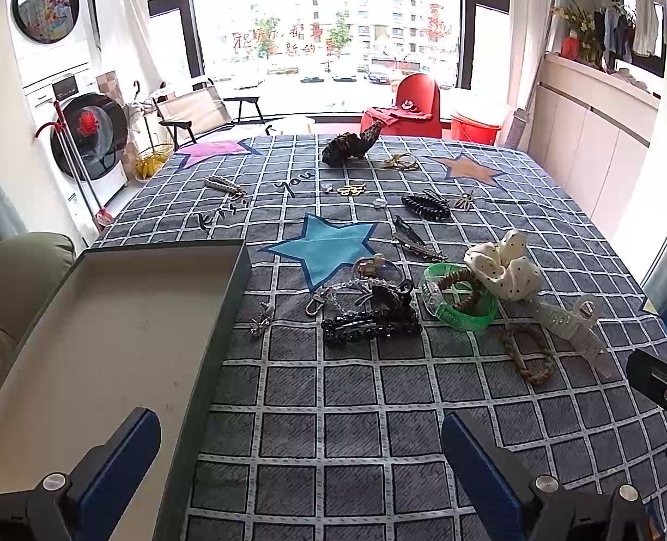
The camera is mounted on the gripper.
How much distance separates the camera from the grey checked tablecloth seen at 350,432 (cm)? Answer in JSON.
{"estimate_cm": 20.8}
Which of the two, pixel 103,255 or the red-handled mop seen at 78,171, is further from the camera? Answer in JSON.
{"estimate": "red-handled mop seen at 78,171"}
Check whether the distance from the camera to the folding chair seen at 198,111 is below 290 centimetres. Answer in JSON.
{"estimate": true}
